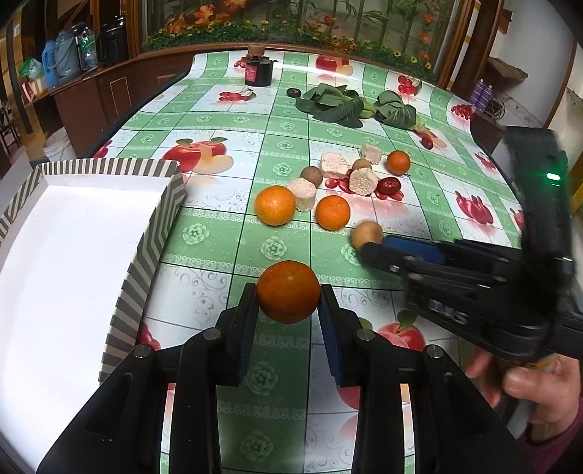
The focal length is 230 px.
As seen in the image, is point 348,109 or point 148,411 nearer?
point 148,411

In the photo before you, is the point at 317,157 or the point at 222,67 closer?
the point at 317,157

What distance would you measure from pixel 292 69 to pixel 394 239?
1.613 ft

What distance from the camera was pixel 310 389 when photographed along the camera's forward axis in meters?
0.13

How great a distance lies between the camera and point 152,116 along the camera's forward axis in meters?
0.30

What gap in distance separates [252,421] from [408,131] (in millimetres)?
489

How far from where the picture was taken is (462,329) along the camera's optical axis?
8.0 cm

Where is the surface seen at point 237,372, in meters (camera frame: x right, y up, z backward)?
(-0.018, -0.045, -0.067)

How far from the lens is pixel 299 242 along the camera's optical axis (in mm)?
196

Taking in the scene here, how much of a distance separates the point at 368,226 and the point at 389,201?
7.9 centimetres

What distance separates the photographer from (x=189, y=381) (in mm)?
54

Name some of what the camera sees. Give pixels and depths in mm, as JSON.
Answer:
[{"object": "striped cardboard box", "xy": [145, 261], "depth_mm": 131}, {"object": "round orange mandarin", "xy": [288, 291], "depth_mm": 104}]

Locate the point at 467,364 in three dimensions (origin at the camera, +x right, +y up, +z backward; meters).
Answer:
(0.159, -0.115, -0.142)

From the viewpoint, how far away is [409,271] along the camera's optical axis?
0.12m

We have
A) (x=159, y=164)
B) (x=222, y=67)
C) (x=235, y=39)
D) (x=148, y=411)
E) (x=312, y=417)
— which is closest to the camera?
(x=148, y=411)

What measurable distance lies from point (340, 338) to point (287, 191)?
0.13m

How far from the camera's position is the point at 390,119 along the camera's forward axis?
0.36m

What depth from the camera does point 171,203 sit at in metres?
0.17
